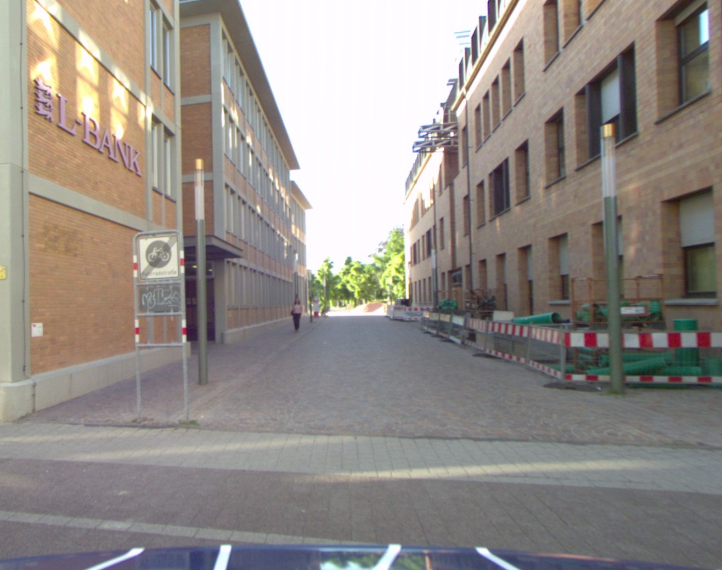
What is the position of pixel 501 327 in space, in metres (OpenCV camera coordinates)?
(3.31, 1.11, 14.31)

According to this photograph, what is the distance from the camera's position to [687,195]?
11519 millimetres

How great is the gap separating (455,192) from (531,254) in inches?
552

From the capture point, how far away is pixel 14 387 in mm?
6148

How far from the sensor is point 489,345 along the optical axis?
53.0ft

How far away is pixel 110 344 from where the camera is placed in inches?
369

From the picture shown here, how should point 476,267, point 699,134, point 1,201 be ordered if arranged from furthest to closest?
1. point 476,267
2. point 699,134
3. point 1,201

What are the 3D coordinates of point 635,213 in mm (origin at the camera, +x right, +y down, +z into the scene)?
(5786, -1591, 13345)

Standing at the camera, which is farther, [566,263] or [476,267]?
[476,267]

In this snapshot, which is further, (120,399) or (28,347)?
(120,399)

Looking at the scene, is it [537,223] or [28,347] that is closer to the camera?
[28,347]

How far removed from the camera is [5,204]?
612cm

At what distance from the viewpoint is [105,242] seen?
9318mm

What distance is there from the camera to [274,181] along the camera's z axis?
3379 centimetres

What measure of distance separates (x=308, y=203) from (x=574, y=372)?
47.6 meters

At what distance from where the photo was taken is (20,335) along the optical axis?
6345 mm

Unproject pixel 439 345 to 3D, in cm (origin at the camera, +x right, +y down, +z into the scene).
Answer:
(248, 219, 1942)

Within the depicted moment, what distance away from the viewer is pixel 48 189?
23.9 ft

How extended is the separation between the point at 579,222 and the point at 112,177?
41.9 feet

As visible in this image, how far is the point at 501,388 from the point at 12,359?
8.75 metres

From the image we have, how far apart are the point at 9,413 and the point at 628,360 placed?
10553mm

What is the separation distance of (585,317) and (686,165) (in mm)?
3373

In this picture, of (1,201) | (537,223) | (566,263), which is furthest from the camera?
(537,223)
